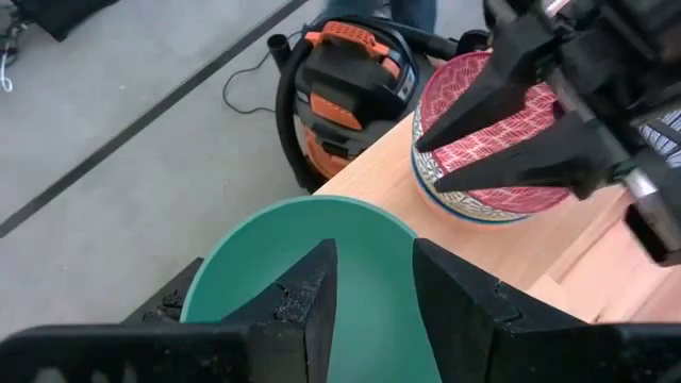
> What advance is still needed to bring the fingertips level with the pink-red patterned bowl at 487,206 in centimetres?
Close to 12.4 cm.
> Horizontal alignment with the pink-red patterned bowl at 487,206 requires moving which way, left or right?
Right, no doubt.
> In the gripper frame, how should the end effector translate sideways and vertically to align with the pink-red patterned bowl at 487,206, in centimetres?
Move 8.9 cm to the right and 3.4 cm down.
